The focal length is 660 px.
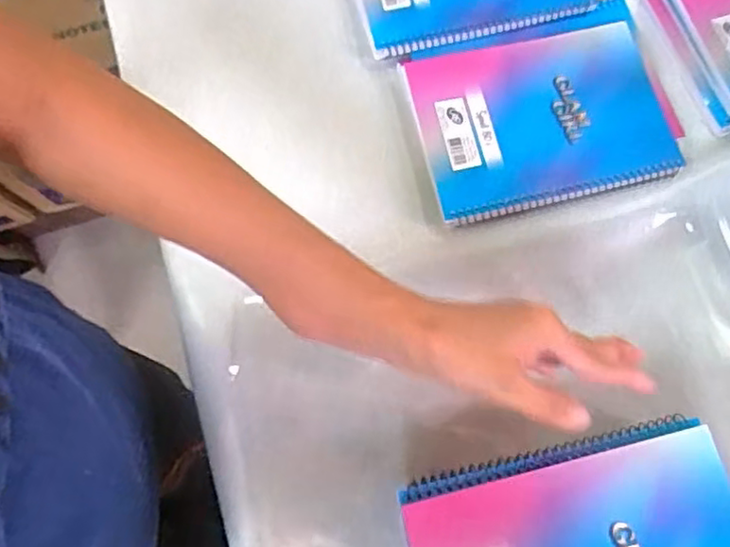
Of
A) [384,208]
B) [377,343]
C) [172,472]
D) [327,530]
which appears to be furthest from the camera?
[172,472]

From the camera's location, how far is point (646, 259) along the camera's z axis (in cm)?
48.1

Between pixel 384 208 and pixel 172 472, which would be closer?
pixel 384 208

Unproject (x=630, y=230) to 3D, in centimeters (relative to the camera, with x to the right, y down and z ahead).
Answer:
(20.6, -3.4, 48.7)

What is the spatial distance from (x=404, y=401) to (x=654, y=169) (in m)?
0.267

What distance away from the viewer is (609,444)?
401 millimetres

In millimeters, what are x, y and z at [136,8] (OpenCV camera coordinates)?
(-205, -243, 630)

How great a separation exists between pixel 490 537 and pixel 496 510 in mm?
15

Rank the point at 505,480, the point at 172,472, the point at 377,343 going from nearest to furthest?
the point at 377,343 → the point at 505,480 → the point at 172,472

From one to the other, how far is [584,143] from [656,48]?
126 millimetres

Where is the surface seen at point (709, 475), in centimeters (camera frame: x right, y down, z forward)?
(21.4, 12.6, 38.8)

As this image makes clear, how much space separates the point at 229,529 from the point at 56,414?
15.0 centimetres

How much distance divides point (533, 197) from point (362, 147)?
151 millimetres

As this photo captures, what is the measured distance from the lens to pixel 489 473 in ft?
1.322

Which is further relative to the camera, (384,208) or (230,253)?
(384,208)

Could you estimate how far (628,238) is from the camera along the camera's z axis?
1.595 feet

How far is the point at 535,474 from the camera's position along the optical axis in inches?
15.56

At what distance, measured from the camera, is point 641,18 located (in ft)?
1.856

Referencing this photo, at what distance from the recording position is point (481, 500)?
1.298ft

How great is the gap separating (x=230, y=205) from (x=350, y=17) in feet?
0.945

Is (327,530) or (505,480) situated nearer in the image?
(505,480)

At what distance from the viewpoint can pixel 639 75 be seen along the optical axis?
20.84 inches

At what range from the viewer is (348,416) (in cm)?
47.6
